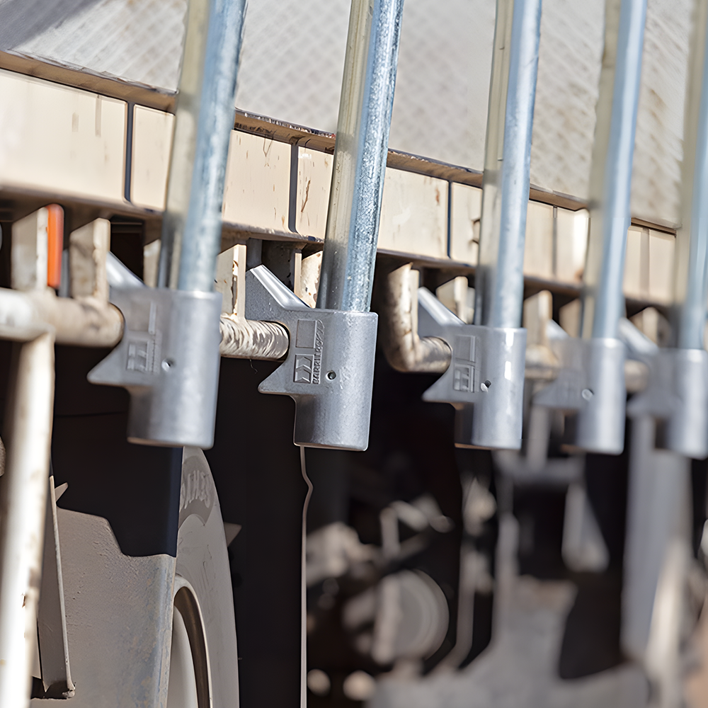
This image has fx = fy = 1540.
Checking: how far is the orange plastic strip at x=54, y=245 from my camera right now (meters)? 1.155 meters
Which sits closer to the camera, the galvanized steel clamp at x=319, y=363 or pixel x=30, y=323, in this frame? pixel x=30, y=323
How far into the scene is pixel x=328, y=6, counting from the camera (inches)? 56.3 inches
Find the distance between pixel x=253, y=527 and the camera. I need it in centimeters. 165.1 centimeters
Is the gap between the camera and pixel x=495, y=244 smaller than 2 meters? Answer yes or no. yes
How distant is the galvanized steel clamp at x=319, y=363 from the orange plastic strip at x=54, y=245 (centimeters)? 24.3 centimeters
